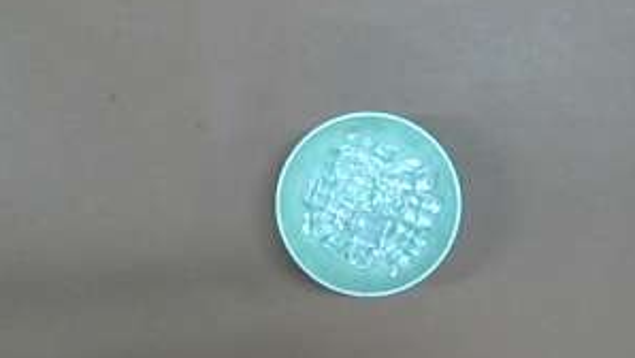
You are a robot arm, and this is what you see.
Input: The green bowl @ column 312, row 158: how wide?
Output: 13.5 cm
